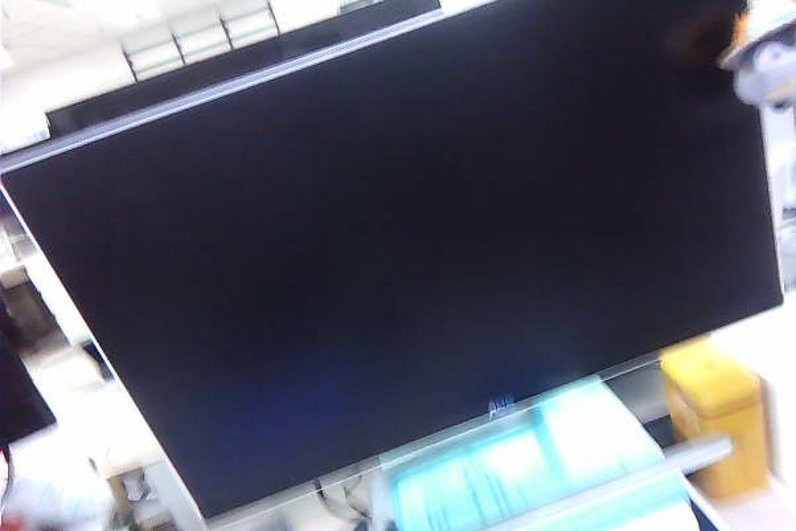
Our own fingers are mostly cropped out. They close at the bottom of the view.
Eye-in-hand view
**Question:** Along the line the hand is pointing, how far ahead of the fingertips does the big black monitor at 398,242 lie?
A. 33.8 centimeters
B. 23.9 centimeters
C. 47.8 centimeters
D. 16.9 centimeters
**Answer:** A. 33.8 centimeters

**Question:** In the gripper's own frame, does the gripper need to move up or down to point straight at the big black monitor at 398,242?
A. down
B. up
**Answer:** A. down

